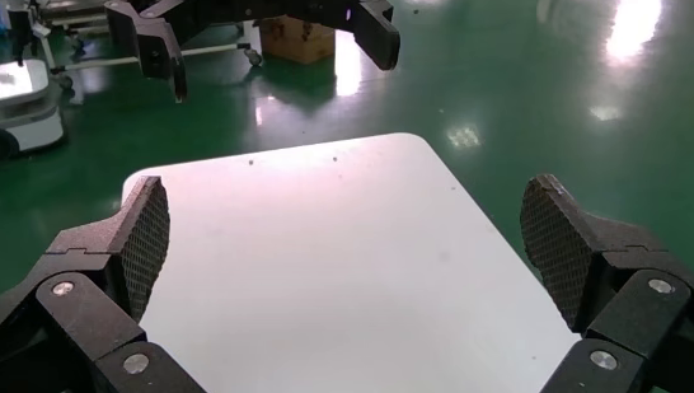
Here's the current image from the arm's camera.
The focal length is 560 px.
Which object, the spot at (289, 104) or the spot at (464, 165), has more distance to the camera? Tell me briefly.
That would be the spot at (289, 104).
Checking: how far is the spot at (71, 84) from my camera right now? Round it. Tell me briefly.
Approximately 262 cm.
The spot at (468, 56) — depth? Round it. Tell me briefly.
275 cm or so.
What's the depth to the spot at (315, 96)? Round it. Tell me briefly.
I'd say 246 cm.
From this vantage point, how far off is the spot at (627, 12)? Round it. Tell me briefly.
Its depth is about 321 cm.
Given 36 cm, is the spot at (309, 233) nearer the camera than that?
no
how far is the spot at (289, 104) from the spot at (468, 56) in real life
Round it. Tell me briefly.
My estimate is 96 cm.
